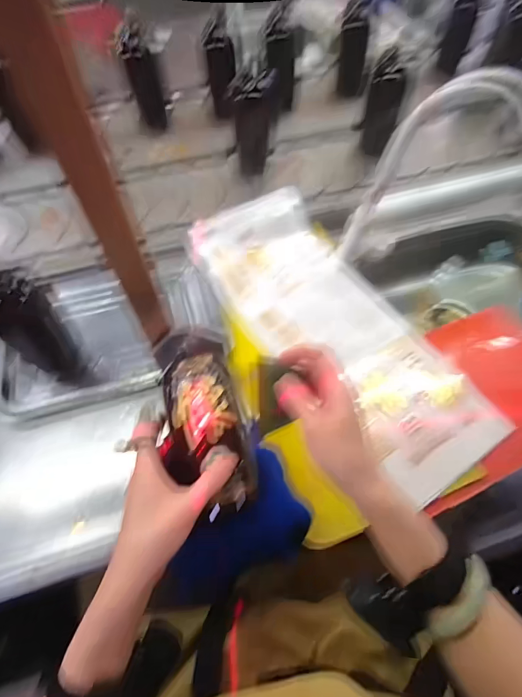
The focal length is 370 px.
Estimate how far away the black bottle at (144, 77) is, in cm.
78.8
